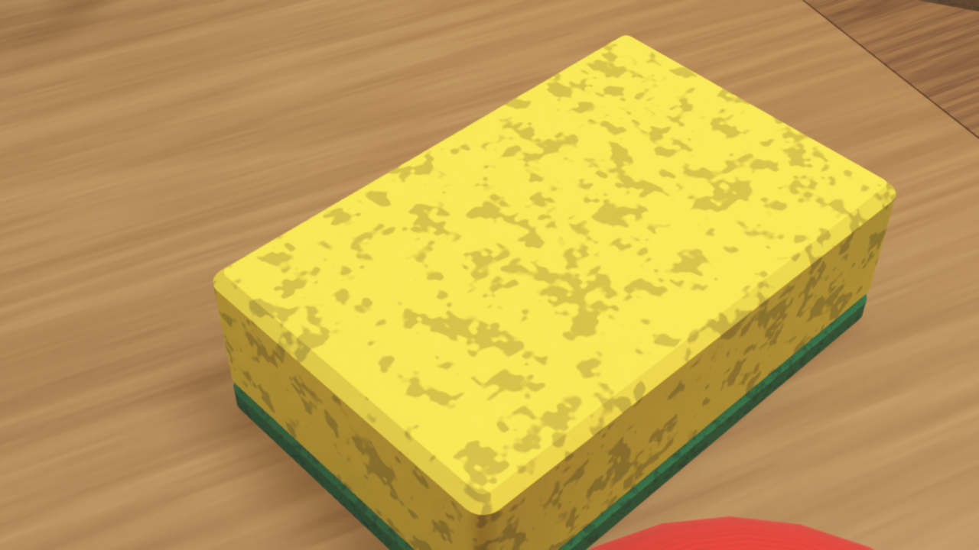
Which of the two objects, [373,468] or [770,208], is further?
[770,208]

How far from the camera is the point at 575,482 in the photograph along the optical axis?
0.202m

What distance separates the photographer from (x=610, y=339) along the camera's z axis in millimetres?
209

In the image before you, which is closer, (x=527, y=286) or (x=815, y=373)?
(x=527, y=286)

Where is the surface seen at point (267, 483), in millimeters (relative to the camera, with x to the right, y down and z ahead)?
(-37, 35, 230)

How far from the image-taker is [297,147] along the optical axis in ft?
0.961

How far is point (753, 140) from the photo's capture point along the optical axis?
243 mm

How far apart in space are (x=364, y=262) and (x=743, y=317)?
6.1 centimetres

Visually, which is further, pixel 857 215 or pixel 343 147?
pixel 343 147

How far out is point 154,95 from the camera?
0.306 meters

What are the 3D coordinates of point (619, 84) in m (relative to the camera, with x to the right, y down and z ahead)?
(0.024, -0.036, 0.255)

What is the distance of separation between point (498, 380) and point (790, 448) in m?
0.062

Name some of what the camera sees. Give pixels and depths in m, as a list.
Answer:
- sponge (551, 305): 0.214 m

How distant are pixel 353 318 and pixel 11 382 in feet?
0.243

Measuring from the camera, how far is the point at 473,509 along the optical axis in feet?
0.618

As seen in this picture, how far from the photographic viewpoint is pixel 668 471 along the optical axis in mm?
227

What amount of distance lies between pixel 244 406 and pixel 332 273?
3.4cm

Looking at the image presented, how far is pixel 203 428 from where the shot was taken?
23.8cm
